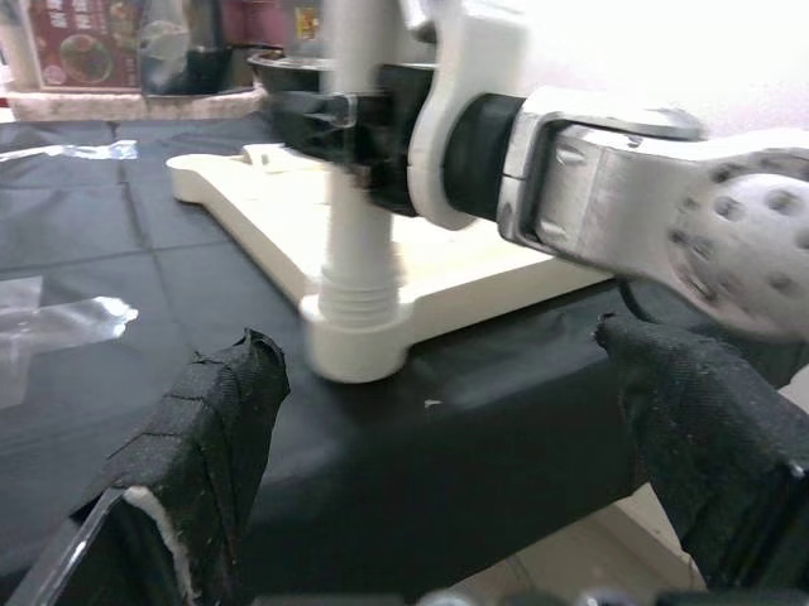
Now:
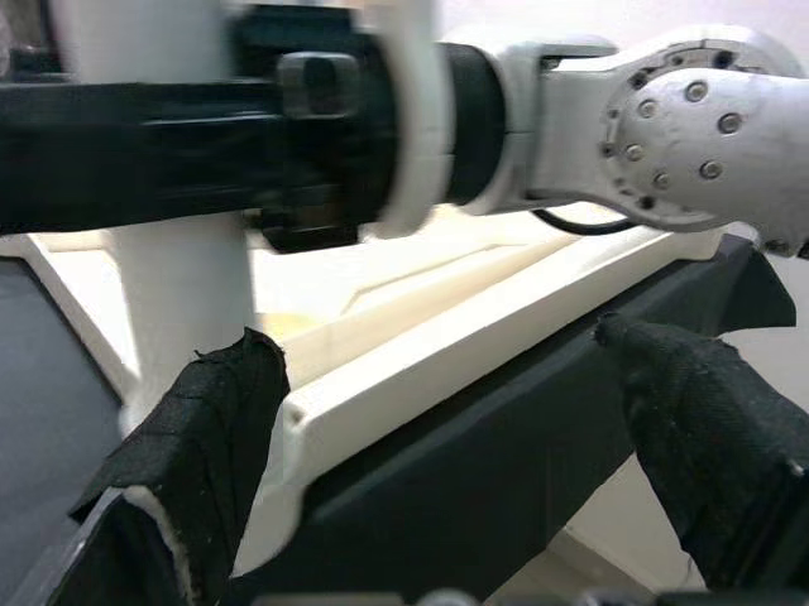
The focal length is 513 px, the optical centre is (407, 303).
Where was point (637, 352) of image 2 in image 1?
on the gripper
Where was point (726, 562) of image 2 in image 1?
on the gripper
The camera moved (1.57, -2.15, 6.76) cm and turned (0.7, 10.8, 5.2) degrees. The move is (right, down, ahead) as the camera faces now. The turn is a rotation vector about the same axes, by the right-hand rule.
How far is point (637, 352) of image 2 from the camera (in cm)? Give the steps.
Match in image 1: it moves with the camera, so can't triangulate
Depth ≈ 9.2 cm
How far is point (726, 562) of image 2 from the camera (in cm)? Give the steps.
Match in image 1: it moves with the camera, so can't triangulate
Depth ≈ 6.7 cm
